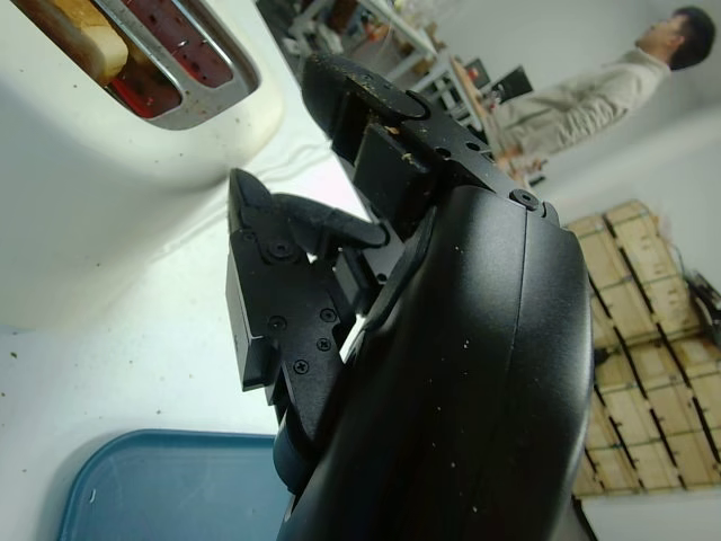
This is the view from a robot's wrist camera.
Find the distance between the spot at pixel (295, 363) and the camera. Answer in centimeters. 6.9 centimeters
depth of the spot at pixel (169, 453)
Answer in centimeters. 20.7 centimeters
The spot at pixel (204, 271) vs the spot at pixel (97, 290): is the first one nearer the camera? Nope
Between the spot at pixel (464, 170) and the spot at pixel (302, 194), which is at greater depth? The spot at pixel (302, 194)
Judge whether the spot at pixel (605, 318) lies more than 100 centimeters away from the camera. Yep
